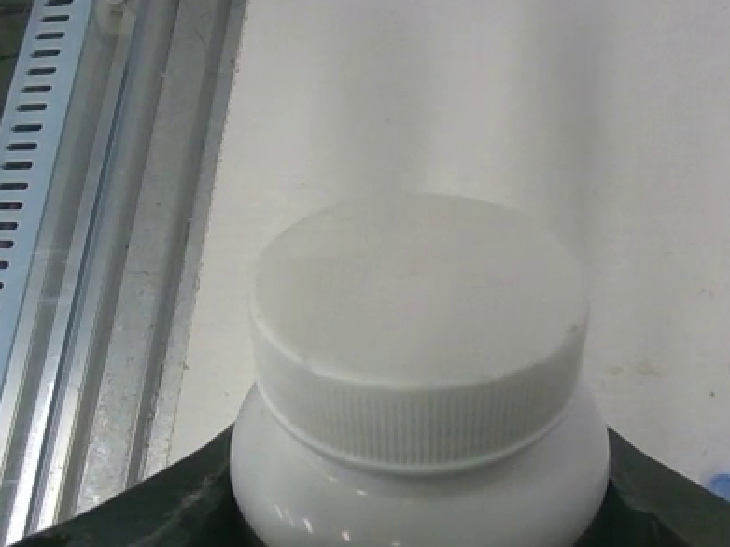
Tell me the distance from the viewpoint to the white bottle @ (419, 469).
75 mm

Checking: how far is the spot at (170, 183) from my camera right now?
370 mm

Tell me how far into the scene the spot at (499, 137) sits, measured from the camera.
337 mm

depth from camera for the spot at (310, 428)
78 mm

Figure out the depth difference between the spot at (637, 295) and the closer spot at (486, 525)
219 mm

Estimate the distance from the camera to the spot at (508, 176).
330 mm

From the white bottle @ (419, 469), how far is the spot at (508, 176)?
269 mm

